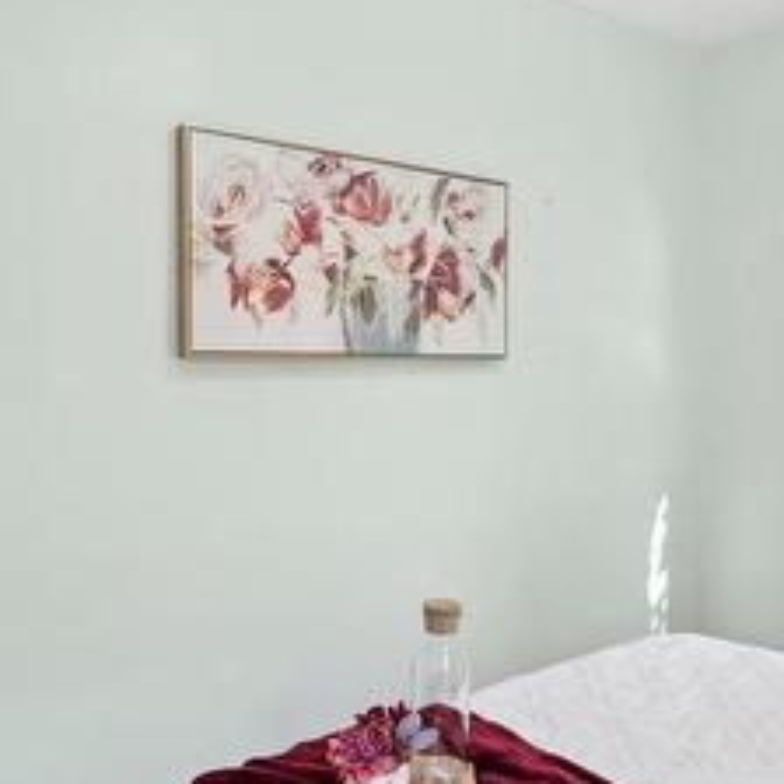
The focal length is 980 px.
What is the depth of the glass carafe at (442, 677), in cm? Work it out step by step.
Opposite edges: (443, 597), (443, 756)
Real span ≈ 26.4 cm
Span in the image = 756 - 597 = 159 px
Distance from the camera = focal length * real span / span in the image = 980 * 26.4 / 159 = 162.7 cm
